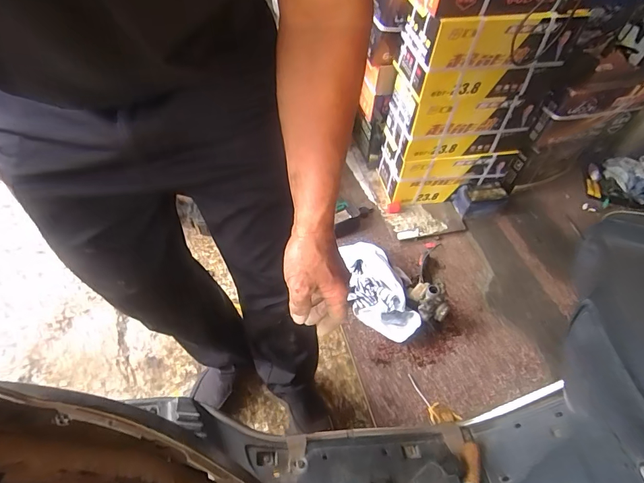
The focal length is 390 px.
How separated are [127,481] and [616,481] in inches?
21.84

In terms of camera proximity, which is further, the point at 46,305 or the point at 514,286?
the point at 514,286

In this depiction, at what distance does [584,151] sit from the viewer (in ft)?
4.60

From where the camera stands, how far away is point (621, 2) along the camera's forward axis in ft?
3.38

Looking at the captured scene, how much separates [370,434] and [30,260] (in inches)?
41.40

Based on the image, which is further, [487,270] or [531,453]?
[487,270]

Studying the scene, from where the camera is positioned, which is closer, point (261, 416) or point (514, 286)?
point (261, 416)

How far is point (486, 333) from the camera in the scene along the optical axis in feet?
3.51

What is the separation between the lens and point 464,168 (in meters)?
1.24

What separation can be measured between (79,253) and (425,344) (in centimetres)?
84.2

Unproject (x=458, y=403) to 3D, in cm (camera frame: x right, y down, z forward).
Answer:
(34.6, 40.7, 96.2)

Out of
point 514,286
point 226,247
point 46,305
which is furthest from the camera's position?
point 514,286

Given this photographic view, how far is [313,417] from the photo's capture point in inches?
32.39

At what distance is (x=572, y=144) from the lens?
136.1 cm

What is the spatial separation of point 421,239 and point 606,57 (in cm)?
84.4

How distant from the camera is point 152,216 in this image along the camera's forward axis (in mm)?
559

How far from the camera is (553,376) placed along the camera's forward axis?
99.1cm

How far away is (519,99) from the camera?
107.4cm

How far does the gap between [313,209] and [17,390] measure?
37.7 cm

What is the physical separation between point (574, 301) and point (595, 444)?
919 millimetres

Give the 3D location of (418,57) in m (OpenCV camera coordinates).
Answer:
(0.239, -0.455, 0.967)

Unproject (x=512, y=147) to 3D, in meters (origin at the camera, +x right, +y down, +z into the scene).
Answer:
(0.592, -0.291, 1.202)

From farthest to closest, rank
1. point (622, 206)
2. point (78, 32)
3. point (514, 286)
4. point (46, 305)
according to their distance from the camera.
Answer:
1. point (622, 206)
2. point (514, 286)
3. point (46, 305)
4. point (78, 32)
